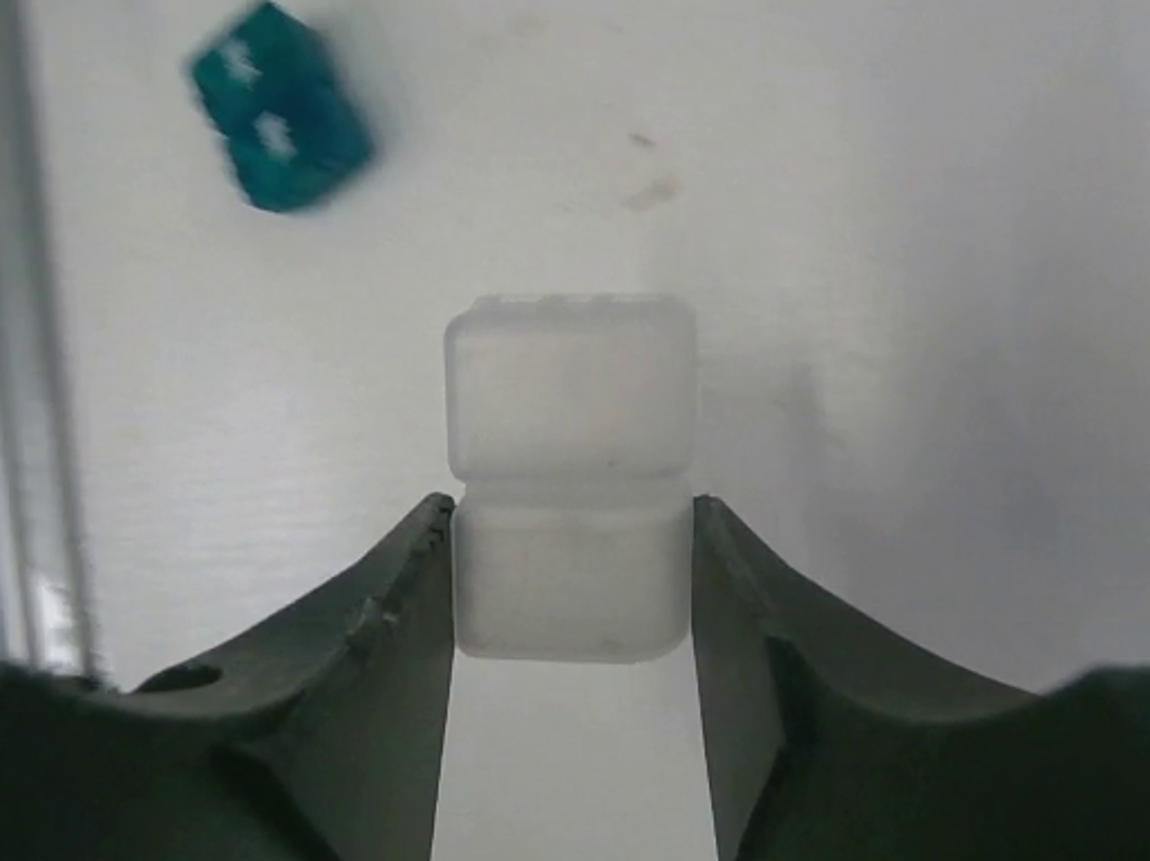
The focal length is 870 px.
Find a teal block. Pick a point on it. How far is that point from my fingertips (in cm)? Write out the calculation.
Where the fingertips would meet: at (576, 516), depth ≈ 14.9 cm
Teal block: at (283, 106), depth ≈ 26.7 cm
Ahead = object depth - fingertip depth = 26.7 - 14.9 = 11.8 cm
Right of the fingertips ≈ -9.2 cm
Down from the fingertips ≈ -11.2 cm
Distance = √(ahead² + right² + down²) = √(11.8² + (-9.2)² + (-11.2)²) = 18.7 cm
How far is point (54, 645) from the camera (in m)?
0.34
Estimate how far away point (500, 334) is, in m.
0.13
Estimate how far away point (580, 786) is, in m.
0.26
